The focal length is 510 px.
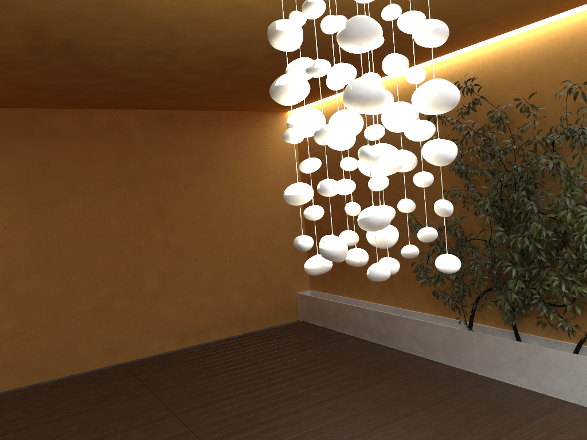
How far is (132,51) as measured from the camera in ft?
12.7

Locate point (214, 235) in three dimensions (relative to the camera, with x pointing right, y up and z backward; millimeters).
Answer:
(-1034, -199, -6667)

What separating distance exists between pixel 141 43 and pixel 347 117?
2235 millimetres

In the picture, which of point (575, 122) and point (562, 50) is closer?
point (575, 122)

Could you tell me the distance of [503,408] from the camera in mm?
3958

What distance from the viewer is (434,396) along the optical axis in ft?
14.1

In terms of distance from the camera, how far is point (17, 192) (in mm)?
5472

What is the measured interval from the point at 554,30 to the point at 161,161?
441 centimetres

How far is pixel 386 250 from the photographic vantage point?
5.97 m

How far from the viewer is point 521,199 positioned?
13.1 feet

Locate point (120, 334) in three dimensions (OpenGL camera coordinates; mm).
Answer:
(-2056, -1363, -6027)

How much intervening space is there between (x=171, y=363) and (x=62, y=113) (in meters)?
3.09

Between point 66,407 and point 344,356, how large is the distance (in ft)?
9.20

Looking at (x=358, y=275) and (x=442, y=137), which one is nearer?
(x=442, y=137)

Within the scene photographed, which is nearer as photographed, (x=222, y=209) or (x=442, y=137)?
(x=442, y=137)

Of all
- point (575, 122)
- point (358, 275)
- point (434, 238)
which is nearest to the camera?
point (434, 238)

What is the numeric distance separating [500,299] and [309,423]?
6.93 feet

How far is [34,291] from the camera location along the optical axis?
18.2ft

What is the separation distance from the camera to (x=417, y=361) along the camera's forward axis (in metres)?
5.16

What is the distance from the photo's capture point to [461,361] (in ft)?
15.9

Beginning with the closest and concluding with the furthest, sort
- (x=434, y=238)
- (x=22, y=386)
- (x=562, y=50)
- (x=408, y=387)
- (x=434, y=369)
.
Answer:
1. (x=434, y=238)
2. (x=562, y=50)
3. (x=408, y=387)
4. (x=434, y=369)
5. (x=22, y=386)

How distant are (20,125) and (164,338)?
9.69 feet

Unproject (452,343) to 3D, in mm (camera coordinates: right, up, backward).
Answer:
(1537, -1198, -4930)
